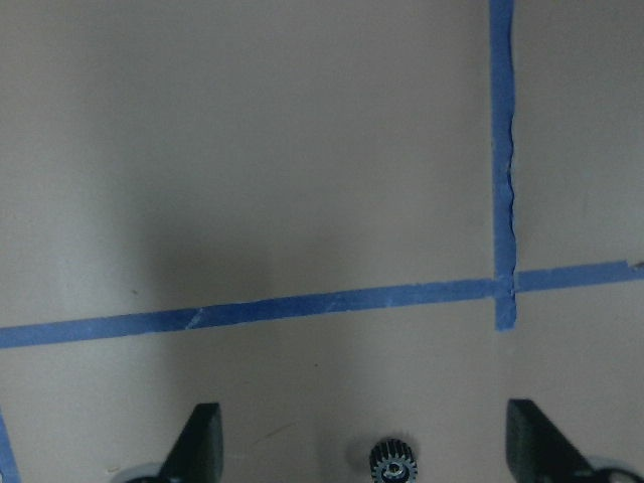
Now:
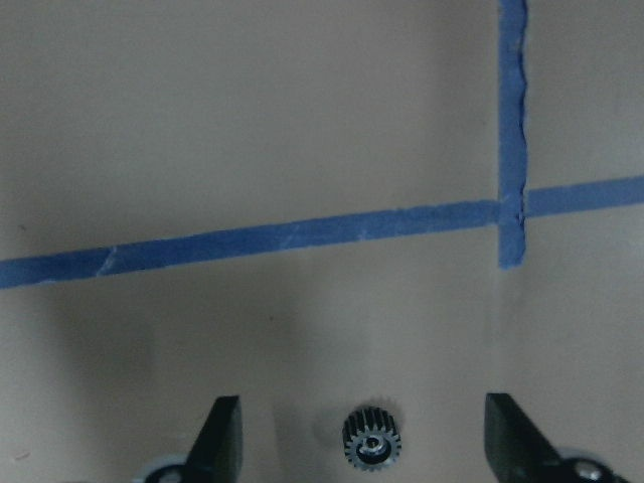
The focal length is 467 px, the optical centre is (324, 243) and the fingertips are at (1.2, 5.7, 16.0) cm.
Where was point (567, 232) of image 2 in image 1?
[549, 305]
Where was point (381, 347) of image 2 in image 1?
[402, 391]
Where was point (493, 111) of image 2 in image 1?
[489, 213]
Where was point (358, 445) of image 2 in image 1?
[383, 469]
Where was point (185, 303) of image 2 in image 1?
[251, 352]
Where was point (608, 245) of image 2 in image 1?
[583, 315]
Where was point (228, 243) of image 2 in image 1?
[286, 306]
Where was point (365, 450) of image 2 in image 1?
[388, 474]
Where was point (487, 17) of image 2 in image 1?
[483, 148]
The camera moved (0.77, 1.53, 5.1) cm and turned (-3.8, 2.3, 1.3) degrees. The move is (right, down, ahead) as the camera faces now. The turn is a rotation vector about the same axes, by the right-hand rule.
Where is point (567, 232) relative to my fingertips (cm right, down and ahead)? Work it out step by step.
Same point in image 1: (549, 305)
Lens distortion: small
Corrected for the turn = (549, 305) rotated by (3.8, -2.3, -1.3) degrees = (526, 268)
Shift in x = 526 − 567 = -41 px
Pixels from centre = 526 − 324 = 202 px
Depth = (focal length × move right − pixels from centre × move ahead) ÷ shift = (467 × 0.77 − 202 × 5.1) ÷ (-41) = (359.59 − 1030.2) ÷ (-41) = -670.61 ÷ (-41) = 16.4 cm
Right of the camera = (x − centre x) × depth ÷ focal length = (567 − 324) × 16.4 ÷ 467 = 8.5 cm
Down from the camera = (y − centre y) × depth ÷ focal length = (232 − 243) × 16.4 ÷ 467 = -0.4 cm
From the fingertips = (right, down, depth) − fingertips = (8.5, -0.4, 16.4) − (1.2, 5.7, 16.0) = (7.3, -6.1, 0.4) cm
Between the fingers? no
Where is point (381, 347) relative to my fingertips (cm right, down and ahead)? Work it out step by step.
Same point in image 1: (402, 391)
Lens distortion: small
Corrected for the turn = (402, 391) rotated by (3.8, -2.3, -1.3) degrees = (385, 355)
Shift in y = 355 − 347 = 8 px, too small to triangulate
Estimated depth ≈ 17.4 cm
Right of the camera = (x − centre x) × depth ÷ focal length = (381 − 324) × 17.4 ÷ 467 = 2.1 cm
Down from the camera = (y − centre y) × depth ÷ focal length = (347 − 243) × 17.4 ÷ 467 = 3.9 cm
From the fingertips = (right, down, depth) − fingertips = (2.1, 3.9, 17.4) − (1.2, 5.7, 16.0) = (0.9, -1.8, 1.4) cm
Between the fingers? no
